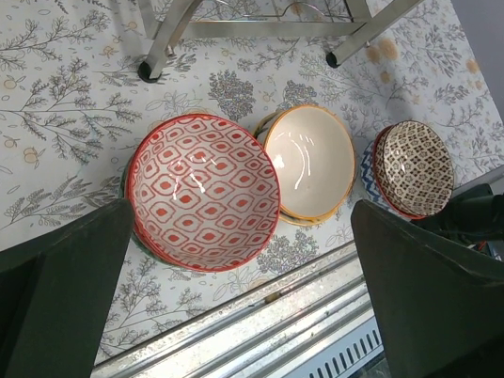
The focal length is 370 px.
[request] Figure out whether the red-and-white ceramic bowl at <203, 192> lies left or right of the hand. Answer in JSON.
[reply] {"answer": "left"}
